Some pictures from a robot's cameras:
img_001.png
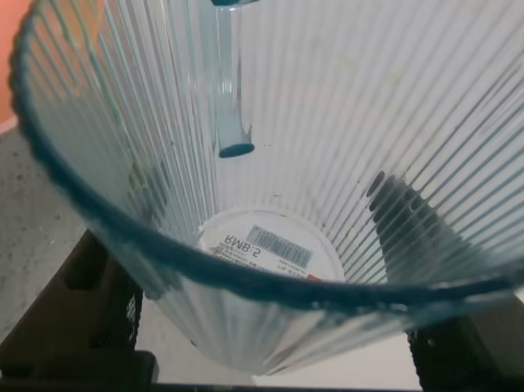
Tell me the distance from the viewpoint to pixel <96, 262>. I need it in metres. 0.081 meters
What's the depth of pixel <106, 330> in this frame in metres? 0.068 meters
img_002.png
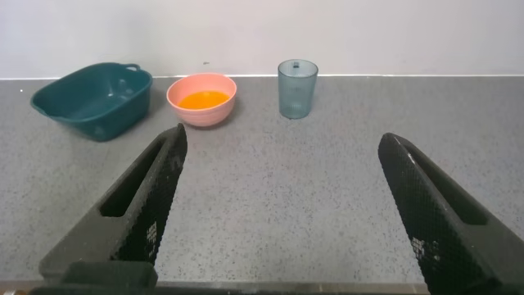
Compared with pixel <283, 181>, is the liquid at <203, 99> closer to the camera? No
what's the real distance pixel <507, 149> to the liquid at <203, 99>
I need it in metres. 0.644 meters
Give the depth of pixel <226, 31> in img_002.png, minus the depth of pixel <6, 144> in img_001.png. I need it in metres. 0.497 meters
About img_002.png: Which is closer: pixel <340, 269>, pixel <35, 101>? Pixel <340, 269>
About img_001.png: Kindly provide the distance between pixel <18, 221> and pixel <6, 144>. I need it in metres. 0.044 meters
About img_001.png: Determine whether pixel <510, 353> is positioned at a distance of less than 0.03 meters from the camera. No
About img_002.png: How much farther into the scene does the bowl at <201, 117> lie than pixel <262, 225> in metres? 0.121 meters
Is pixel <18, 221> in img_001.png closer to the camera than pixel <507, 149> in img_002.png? Yes
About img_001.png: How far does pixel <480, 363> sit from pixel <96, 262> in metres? 0.083 meters
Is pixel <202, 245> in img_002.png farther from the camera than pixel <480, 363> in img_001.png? Yes
